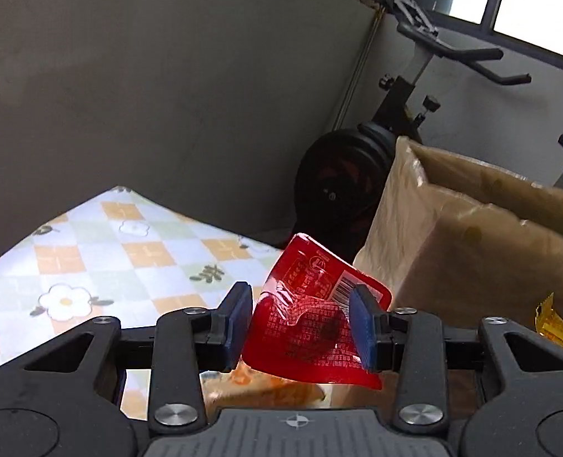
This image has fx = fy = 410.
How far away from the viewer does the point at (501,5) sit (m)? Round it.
1.29 m
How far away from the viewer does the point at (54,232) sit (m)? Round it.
0.46 m
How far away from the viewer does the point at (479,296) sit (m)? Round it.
0.22 m
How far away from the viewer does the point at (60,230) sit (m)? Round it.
0.47 m
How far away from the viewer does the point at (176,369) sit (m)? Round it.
0.08 m
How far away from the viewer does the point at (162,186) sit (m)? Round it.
1.28 m
